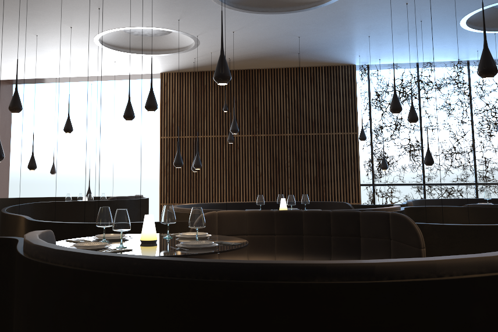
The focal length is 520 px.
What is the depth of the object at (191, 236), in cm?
474.6
